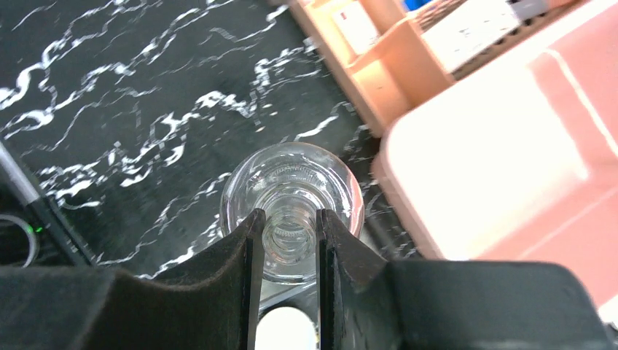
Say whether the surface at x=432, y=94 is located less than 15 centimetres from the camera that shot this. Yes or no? No.
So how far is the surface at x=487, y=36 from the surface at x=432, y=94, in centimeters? 8.8
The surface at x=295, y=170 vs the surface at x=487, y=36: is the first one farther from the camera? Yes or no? No.
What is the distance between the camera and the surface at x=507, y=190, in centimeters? 38.6
